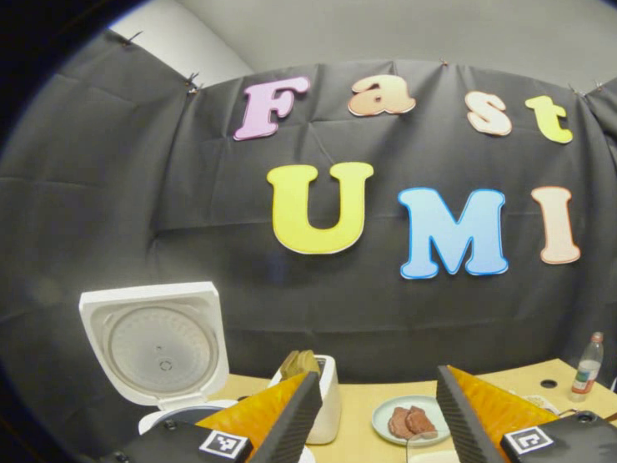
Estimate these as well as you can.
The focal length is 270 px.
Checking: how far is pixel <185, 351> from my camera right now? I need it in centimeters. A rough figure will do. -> Around 41 cm.
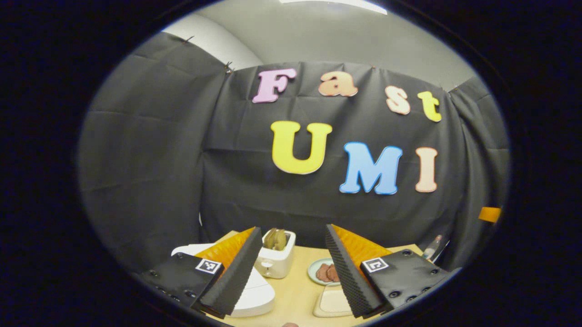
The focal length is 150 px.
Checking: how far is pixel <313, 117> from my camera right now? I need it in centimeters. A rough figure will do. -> Around 62 cm.
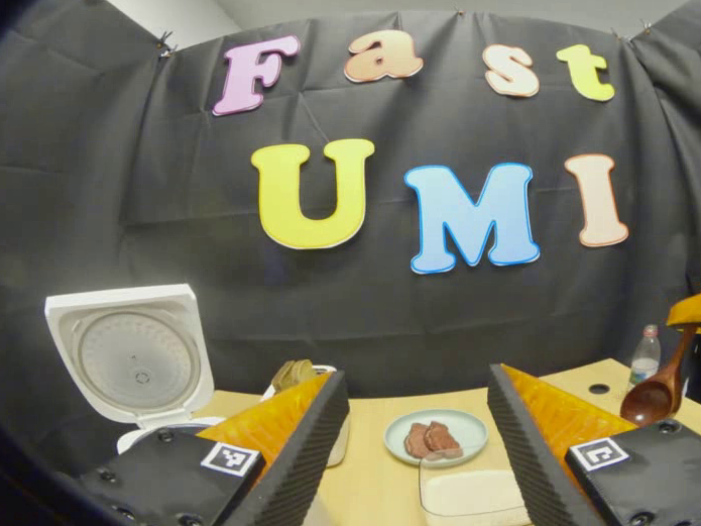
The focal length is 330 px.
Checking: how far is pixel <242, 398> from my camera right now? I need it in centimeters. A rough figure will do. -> Around 90 cm.
